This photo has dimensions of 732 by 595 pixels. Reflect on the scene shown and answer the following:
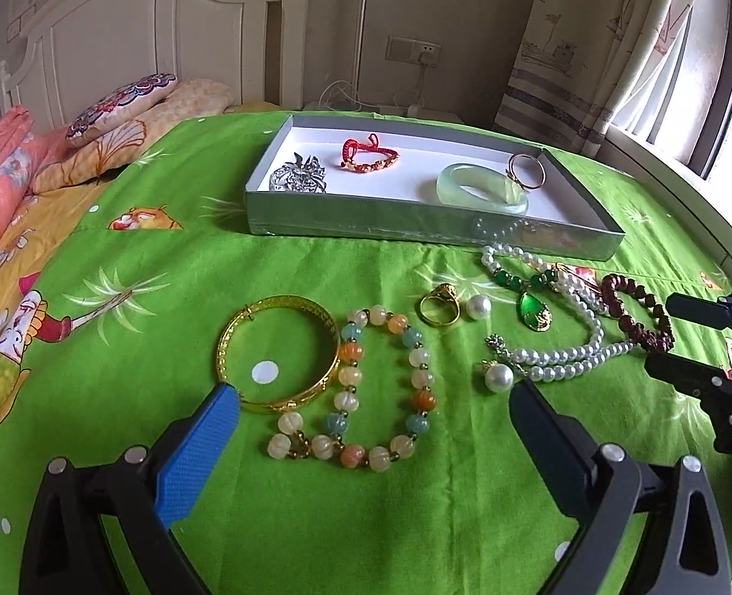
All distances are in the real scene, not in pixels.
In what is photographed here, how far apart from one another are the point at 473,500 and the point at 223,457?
4.02 inches

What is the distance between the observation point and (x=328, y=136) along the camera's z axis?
1.015 feet

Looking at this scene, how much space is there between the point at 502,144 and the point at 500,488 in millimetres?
340

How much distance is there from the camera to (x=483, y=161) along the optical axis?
327 mm

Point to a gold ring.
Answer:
(439,304)

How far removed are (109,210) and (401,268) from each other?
25.3 centimetres

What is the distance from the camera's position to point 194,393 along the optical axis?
0.427 ft

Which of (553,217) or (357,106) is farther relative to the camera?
(357,106)

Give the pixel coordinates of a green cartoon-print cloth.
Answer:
(322, 528)

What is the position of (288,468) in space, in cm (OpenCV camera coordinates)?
(-3.0, 6.7, 11.4)

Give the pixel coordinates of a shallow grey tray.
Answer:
[428,225]

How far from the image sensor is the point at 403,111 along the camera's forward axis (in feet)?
2.940

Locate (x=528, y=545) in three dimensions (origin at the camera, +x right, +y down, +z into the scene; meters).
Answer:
(0.066, 0.102, 0.094)

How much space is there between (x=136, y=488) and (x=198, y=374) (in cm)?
8.9

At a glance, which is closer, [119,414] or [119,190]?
[119,414]

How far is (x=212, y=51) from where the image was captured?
74.9 centimetres

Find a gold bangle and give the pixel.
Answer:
(279, 349)

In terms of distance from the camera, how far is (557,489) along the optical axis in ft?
0.215

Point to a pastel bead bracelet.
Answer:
[375, 390]

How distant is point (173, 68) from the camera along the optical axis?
76.0cm

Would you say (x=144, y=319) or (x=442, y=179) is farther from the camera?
(x=442, y=179)

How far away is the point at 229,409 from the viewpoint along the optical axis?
0.336 ft
